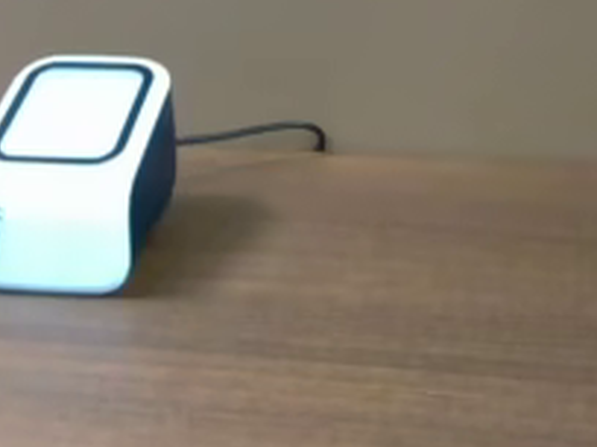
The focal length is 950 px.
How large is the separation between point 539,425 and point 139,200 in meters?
0.231

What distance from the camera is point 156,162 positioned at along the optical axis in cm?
52.0

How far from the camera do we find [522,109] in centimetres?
60.3

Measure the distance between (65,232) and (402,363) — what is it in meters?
0.178

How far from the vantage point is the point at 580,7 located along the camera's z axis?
0.562 m

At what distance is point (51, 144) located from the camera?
0.502 m

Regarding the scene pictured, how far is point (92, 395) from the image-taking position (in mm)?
426

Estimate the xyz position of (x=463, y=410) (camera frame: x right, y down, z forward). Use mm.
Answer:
(71, 79, 398)

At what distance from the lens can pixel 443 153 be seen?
0.630m

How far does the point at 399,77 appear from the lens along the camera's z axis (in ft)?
2.001

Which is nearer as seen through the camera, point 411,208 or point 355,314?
point 355,314

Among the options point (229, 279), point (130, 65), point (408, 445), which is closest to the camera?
point (408, 445)

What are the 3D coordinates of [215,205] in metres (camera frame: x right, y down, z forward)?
(-0.048, -0.011, 0.582)

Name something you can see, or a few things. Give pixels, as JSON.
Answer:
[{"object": "thin black cable", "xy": [299, 127]}]

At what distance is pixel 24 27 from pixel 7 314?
24.0cm

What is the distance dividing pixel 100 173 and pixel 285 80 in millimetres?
184

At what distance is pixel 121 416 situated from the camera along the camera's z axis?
0.412 metres

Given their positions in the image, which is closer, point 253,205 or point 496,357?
point 496,357
